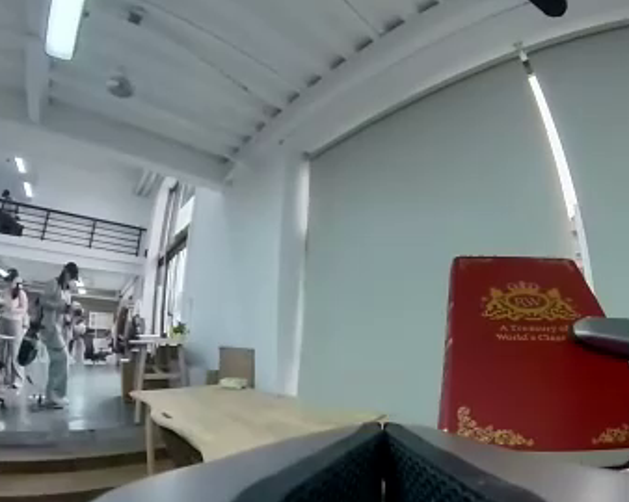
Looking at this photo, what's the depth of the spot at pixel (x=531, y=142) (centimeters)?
104.6

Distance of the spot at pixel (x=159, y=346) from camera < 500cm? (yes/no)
yes

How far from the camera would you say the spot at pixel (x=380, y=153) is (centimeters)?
176.2

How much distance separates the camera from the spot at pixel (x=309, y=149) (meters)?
2.284

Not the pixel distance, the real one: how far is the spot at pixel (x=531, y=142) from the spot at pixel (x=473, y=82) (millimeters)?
549

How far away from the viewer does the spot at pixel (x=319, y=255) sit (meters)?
2.008

